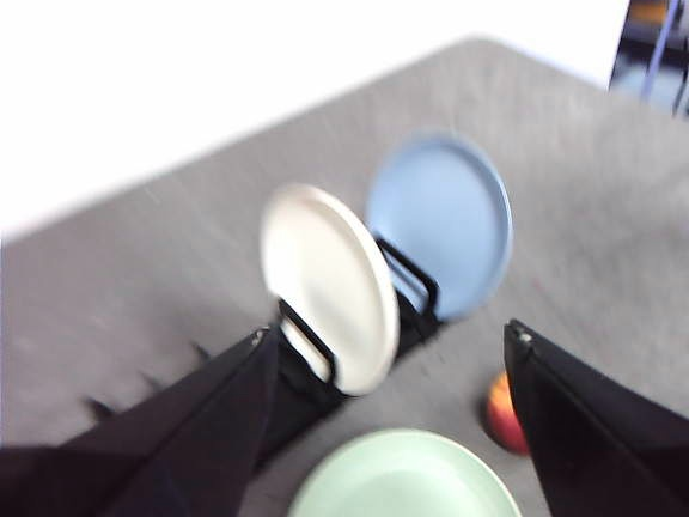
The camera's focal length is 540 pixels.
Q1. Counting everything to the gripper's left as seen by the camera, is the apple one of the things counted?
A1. No

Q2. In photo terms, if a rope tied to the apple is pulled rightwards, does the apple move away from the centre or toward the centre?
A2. Away from the centre

